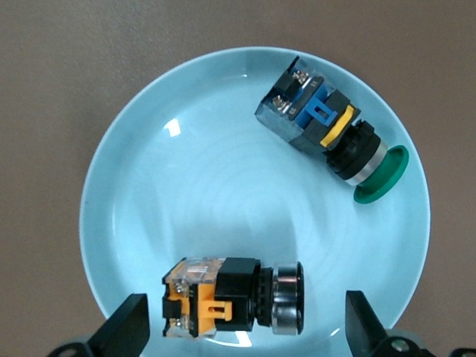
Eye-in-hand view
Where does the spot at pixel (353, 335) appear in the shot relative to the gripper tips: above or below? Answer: below
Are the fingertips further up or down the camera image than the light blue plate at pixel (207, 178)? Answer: down
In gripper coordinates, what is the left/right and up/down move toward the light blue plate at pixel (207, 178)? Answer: left by 2.5 centimeters, then up by 5.7 centimeters
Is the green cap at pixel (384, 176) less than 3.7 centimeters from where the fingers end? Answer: no
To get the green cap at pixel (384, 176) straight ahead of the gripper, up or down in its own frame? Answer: up
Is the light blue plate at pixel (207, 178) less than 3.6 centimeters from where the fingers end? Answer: no
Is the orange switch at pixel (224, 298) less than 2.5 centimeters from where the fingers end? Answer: yes
